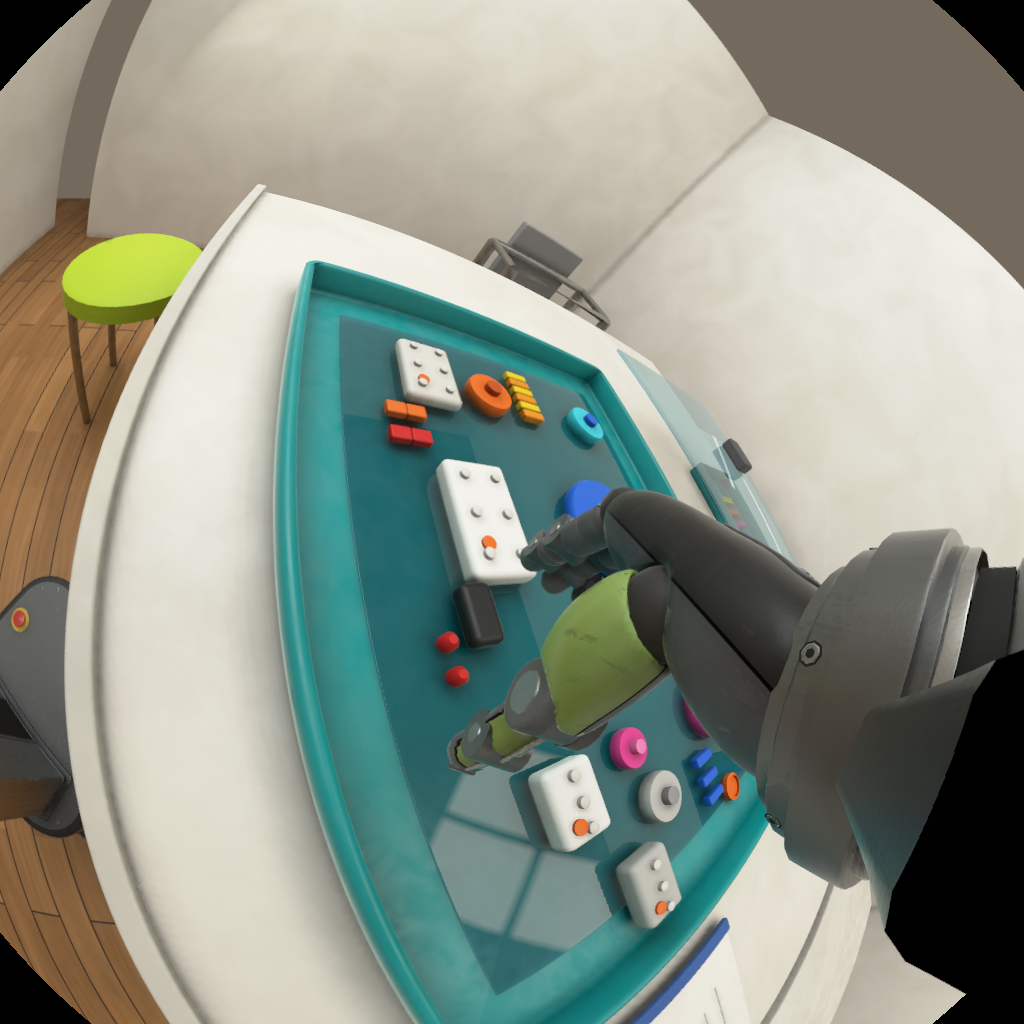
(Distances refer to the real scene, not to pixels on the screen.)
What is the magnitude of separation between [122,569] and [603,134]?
2.630m

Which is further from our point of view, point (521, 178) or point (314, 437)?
point (521, 178)

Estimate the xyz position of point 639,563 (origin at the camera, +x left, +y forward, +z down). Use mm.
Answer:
(-32, 98, 13)

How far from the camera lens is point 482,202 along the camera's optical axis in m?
1.759

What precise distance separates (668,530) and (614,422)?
774mm

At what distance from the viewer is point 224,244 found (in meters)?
0.425

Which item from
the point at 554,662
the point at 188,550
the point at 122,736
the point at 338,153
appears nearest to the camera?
the point at 554,662

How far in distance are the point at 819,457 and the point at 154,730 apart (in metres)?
2.102

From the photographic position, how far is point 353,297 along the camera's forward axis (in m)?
0.528

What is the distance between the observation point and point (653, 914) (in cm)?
22.6

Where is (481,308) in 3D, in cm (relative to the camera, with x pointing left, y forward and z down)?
(6.8, 81.0, -45.4)

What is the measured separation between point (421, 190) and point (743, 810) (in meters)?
2.597

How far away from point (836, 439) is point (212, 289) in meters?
2.109

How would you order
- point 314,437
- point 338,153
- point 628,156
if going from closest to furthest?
point 314,437, point 338,153, point 628,156

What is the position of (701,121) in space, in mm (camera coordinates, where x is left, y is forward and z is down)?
(-1155, 1391, -2380)

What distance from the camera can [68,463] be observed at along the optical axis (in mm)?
628

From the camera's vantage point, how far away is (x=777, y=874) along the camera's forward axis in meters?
0.382

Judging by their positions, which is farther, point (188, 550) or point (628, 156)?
point (628, 156)

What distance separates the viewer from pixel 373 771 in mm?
234

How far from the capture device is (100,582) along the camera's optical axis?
17.4 cm

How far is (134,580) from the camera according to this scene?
0.652 feet

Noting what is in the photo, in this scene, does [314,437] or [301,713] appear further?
[314,437]

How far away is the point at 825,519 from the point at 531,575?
66.95 inches
